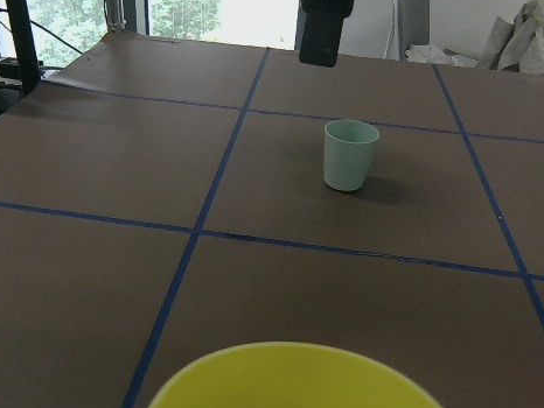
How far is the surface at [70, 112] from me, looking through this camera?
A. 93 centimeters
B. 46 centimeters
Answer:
A
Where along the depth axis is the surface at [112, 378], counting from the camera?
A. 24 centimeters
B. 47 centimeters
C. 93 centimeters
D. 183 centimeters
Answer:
B
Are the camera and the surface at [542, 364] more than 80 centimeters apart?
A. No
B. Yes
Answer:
A
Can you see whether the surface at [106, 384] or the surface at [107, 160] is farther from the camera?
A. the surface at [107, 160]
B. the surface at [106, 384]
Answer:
A
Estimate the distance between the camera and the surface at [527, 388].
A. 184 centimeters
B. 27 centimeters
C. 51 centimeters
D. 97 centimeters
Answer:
C
